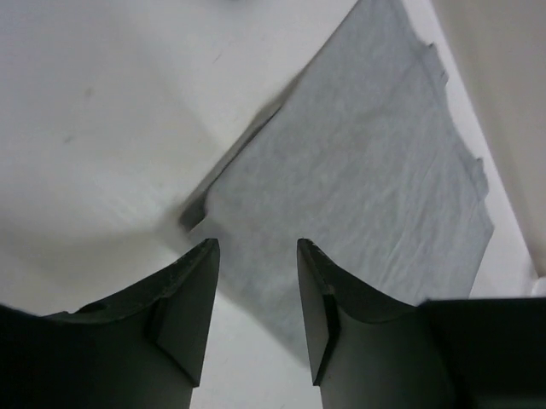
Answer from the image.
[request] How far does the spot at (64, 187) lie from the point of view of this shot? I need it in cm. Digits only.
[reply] 15.0
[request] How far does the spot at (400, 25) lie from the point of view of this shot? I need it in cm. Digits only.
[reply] 32.4
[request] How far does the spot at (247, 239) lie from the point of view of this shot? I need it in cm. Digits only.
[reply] 21.4
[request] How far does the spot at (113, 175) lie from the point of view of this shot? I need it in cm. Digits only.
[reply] 16.3
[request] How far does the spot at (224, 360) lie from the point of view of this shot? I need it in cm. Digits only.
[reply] 20.4
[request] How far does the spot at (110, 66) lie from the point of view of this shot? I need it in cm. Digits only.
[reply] 16.1
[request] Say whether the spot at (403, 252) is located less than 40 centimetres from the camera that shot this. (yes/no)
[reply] Yes
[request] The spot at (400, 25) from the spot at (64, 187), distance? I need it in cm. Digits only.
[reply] 33.1
